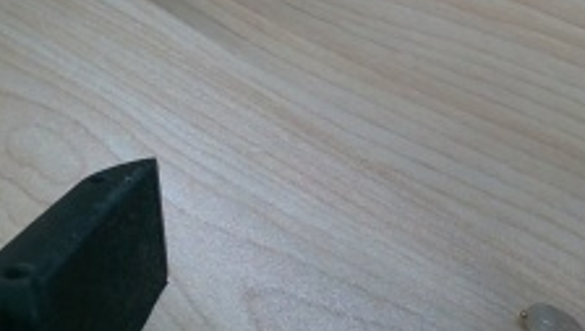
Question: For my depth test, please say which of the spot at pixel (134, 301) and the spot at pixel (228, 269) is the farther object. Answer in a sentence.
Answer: From the camera's viewpoint, the farther of the spot at pixel (134, 301) and the spot at pixel (228, 269) is the spot at pixel (228, 269).

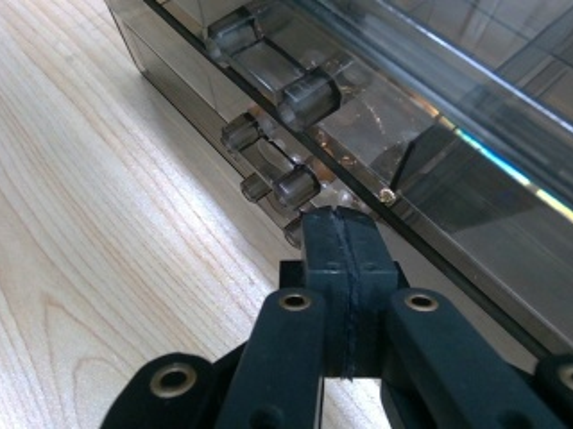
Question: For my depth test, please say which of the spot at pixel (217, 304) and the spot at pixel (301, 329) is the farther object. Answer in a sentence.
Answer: From the camera's viewpoint, the farther of the spot at pixel (217, 304) and the spot at pixel (301, 329) is the spot at pixel (217, 304).

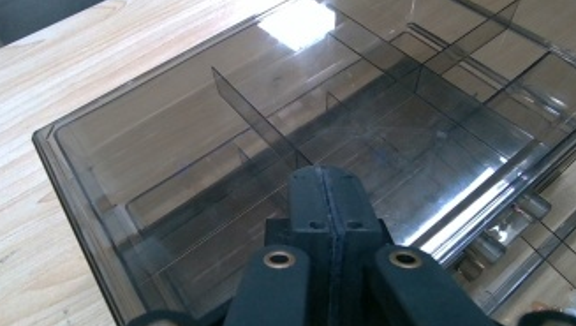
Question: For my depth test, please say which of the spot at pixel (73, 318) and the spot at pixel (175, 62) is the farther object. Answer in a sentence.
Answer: From the camera's viewpoint, the farther of the spot at pixel (73, 318) and the spot at pixel (175, 62) is the spot at pixel (73, 318).

